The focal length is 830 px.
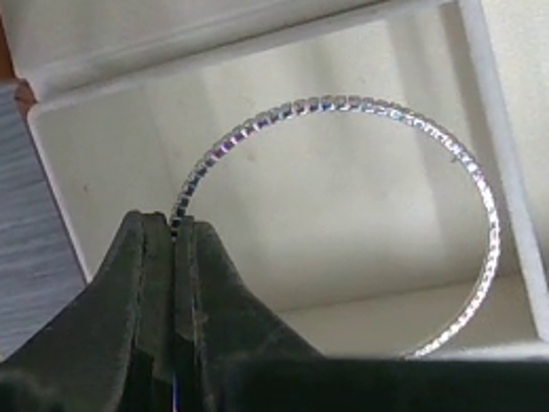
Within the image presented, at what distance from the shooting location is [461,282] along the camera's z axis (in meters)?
0.215

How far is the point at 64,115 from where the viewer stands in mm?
172

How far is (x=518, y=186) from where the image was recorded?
0.633 feet

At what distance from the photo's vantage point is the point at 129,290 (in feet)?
0.342

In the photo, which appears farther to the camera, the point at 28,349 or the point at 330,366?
the point at 28,349

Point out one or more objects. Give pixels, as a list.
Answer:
- thin silver bracelet [347, 102]

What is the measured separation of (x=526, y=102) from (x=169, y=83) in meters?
0.086

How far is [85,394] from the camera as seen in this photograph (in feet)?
0.237

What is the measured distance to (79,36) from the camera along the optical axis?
0.151 meters

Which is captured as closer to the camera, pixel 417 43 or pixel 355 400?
pixel 355 400

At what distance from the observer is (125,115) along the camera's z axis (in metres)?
0.206

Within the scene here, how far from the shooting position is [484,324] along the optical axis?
0.199m

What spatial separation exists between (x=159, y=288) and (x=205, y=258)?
0.013 m

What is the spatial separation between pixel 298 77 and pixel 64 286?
9.7 cm

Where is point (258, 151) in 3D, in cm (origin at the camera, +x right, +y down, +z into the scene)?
(-0.4, -1.4, 21.2)

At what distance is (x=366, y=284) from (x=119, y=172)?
70 mm

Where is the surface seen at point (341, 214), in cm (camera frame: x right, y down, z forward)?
(1.6, 0.2, 21.4)

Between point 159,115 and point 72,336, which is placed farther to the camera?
point 159,115
